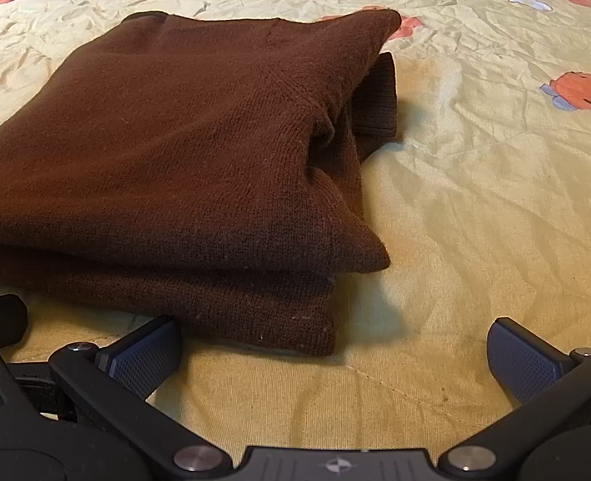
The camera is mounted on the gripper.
- Would you say pixel column 29, row 322 is behind pixel column 540, row 87, depth-wise, from the camera's view?
- no
- Estimate the distance from the camera to pixel column 234, row 437. A rough figure will do. Answer in a sentence.
- The picture puts pixel column 234, row 437 at a depth of 12 centimeters.
- closer one? pixel column 533, row 329 / pixel column 531, row 348
Answer in a sentence.
- For pixel column 533, row 329 versus pixel column 531, row 348, closer to the camera is pixel column 531, row 348.
- Measure the straight-line distance from pixel column 540, row 87 to pixel column 59, row 290. A rough figure will do. Answer in a sentence.
- From pixel column 540, row 87 to pixel column 59, row 290 it is 31 centimeters.
